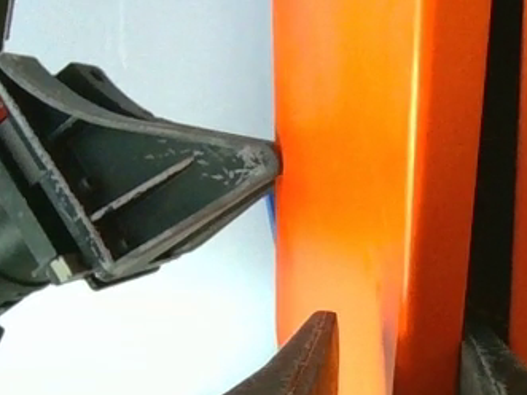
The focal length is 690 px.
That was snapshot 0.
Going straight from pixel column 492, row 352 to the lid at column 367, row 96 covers 0.057 meters.
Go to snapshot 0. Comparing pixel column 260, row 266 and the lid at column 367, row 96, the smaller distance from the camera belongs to the lid at column 367, row 96.
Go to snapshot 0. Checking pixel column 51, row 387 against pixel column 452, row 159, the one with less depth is pixel column 452, row 159.
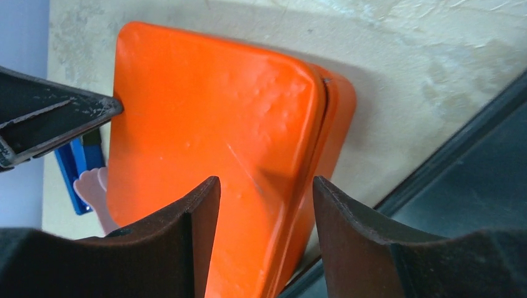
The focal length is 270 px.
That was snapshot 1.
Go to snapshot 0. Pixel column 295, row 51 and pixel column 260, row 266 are 0.485 meters apart.
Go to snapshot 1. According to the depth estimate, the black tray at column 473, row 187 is 0.166 meters from the camera.
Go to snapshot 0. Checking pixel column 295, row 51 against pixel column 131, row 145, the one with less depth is pixel column 295, row 51.
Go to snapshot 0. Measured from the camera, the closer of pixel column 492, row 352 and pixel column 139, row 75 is pixel column 492, row 352.
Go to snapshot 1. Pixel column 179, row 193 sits 0.205 meters from the camera.
